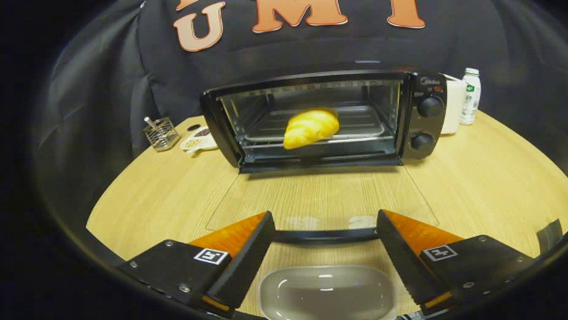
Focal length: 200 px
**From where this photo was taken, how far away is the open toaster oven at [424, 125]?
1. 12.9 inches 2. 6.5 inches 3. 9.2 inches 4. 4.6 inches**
3. 9.2 inches

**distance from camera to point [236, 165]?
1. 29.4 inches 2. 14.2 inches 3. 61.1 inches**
2. 14.2 inches

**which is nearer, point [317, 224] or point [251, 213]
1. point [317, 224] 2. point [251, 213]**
1. point [317, 224]

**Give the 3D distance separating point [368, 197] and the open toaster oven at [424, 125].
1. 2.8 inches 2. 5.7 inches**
2. 5.7 inches

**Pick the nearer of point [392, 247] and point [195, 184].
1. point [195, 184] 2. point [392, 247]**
2. point [392, 247]

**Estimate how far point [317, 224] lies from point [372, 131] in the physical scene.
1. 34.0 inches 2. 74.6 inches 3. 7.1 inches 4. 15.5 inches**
3. 7.1 inches

